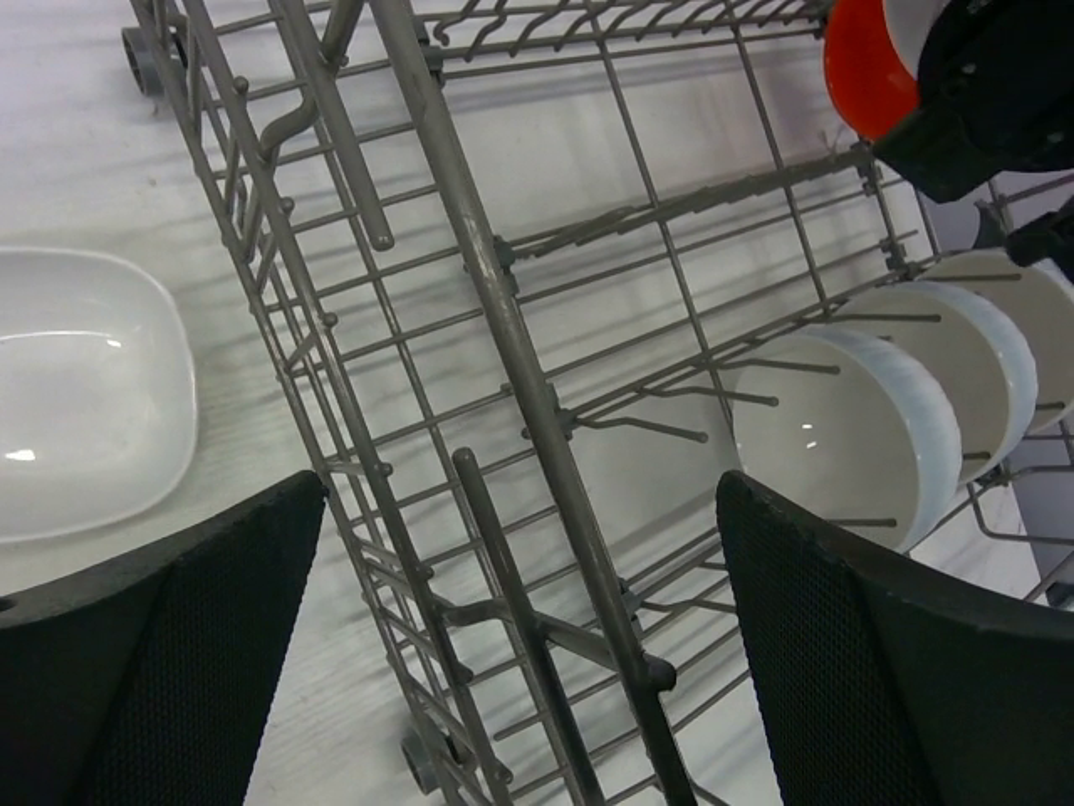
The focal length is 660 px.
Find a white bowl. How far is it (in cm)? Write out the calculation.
Position in the image: (98, 403)
Endpoints: (98, 256), (98, 524)
Span in pixels = 524 - 256 = 268 px
Real span: about 10.1 cm
Distance = focal length * real span / span in pixels = 660 * 10.1 / 268 = 24.9 cm
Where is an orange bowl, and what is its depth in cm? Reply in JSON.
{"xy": [870, 84], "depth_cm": 41.3}
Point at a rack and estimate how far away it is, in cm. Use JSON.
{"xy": [512, 684], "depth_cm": 33.8}
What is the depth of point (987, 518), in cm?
53.9
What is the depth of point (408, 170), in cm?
33.7
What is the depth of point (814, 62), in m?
0.486
